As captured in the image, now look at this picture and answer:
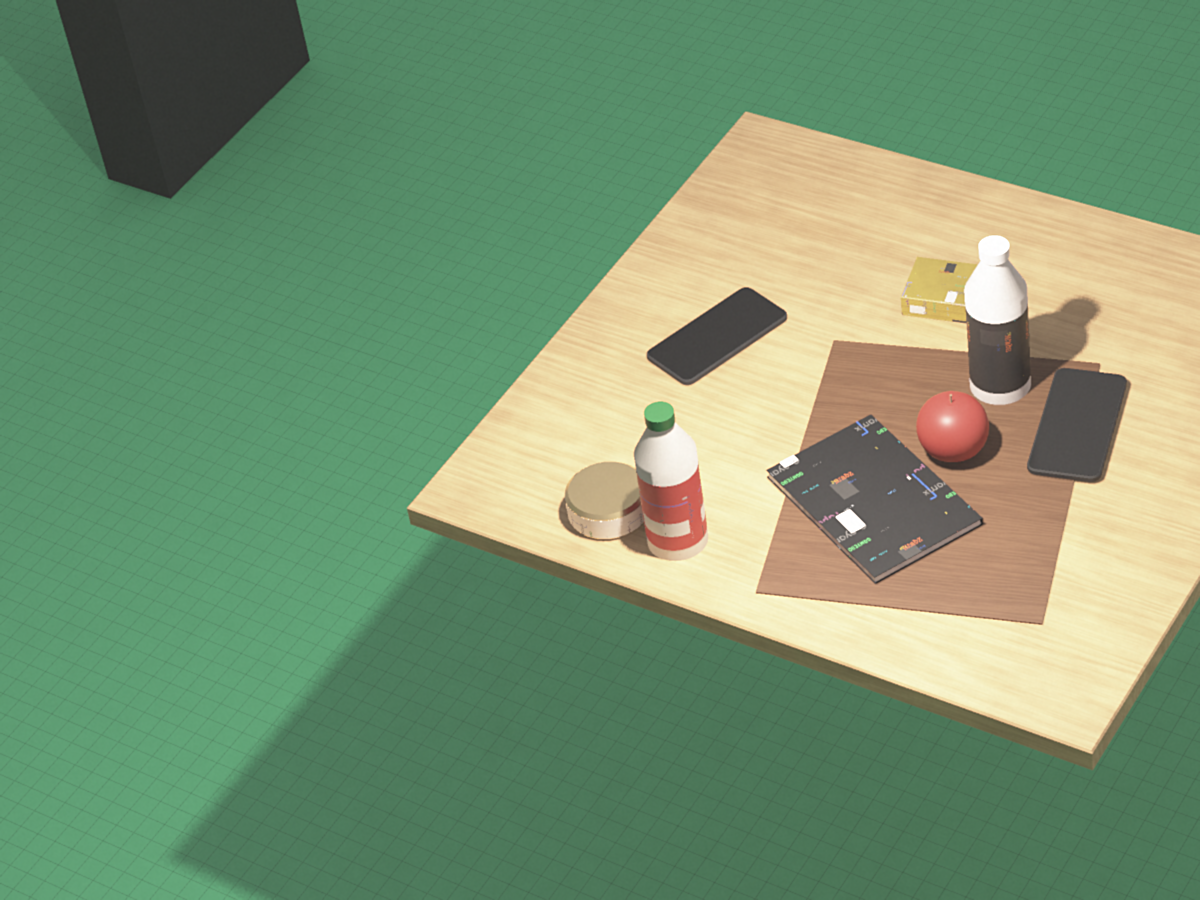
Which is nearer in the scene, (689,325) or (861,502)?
(861,502)

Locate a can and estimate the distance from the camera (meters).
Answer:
(604, 500), 3.166 meters

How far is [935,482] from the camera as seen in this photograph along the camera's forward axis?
3.158m

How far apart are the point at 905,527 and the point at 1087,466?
199mm

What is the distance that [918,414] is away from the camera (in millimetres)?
3179

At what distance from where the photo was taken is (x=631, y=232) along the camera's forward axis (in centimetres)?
470.4

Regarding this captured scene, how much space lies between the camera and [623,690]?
404.3 centimetres

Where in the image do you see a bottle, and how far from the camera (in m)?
(997, 326), 3.168 m

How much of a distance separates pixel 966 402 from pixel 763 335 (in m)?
0.293

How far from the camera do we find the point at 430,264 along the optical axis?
4708 millimetres

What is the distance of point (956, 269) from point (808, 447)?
0.970ft

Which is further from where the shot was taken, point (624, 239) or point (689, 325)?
point (624, 239)

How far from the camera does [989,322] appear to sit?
316.6 centimetres

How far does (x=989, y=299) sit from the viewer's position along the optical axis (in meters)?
3.151

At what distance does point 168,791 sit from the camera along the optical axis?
4.014 meters

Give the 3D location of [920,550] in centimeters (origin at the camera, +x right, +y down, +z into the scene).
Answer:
(31.6, 9.9, 309.2)

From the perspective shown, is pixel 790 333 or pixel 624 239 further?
pixel 624 239

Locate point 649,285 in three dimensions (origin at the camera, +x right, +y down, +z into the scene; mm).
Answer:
(54, -181, 3450)

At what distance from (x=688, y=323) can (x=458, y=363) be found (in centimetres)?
119.3
